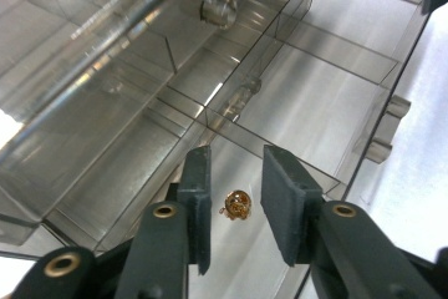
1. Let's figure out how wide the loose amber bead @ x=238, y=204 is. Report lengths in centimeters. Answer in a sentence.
To grasp the loose amber bead @ x=238, y=204, the gripper must open about 1.1 cm.
